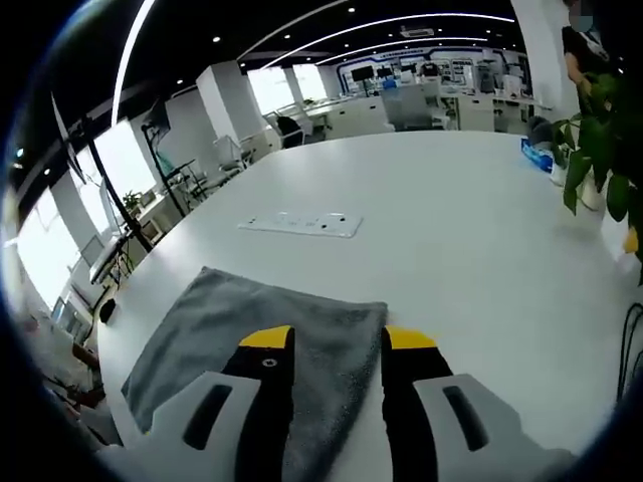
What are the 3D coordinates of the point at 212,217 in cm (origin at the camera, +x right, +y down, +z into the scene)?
(-37.4, -5.4, 58.8)

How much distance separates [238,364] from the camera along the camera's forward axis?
63 millimetres

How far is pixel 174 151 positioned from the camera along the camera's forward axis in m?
3.351

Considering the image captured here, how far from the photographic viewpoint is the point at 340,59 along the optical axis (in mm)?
5163

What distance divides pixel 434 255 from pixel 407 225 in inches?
2.91

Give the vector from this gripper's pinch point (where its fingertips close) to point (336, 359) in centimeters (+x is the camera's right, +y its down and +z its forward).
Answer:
(-0.8, 6.7, 5.3)

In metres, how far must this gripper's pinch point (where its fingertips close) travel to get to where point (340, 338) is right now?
0.087

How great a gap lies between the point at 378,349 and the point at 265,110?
5794mm

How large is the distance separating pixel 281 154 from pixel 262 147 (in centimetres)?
326.8

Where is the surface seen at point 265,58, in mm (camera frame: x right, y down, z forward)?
(-1752, -4637, 3950)

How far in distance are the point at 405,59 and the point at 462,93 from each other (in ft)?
13.288

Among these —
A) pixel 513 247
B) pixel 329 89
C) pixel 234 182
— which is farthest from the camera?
pixel 329 89

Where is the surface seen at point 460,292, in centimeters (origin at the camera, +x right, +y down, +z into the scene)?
(13.9, 6.3, 19.4)

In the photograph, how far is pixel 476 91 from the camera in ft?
5.223

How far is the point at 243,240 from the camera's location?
1.358ft

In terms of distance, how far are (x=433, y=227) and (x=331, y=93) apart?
272.33 inches

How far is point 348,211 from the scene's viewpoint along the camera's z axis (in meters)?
0.380

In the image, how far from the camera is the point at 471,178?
0.355 m

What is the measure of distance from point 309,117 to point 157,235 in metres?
3.566

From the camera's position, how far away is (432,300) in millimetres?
200

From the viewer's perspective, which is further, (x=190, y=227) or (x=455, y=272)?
(x=190, y=227)

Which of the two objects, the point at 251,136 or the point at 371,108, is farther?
the point at 251,136

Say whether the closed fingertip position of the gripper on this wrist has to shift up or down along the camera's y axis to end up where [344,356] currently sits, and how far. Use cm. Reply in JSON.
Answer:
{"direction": "down", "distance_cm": 6.3}

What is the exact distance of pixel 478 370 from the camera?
0.411ft

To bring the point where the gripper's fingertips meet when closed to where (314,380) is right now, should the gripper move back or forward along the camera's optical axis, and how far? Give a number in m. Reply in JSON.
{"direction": "forward", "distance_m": 0.041}

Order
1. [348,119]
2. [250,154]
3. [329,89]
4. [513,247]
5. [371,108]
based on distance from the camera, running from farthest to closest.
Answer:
[329,89]
[250,154]
[348,119]
[371,108]
[513,247]
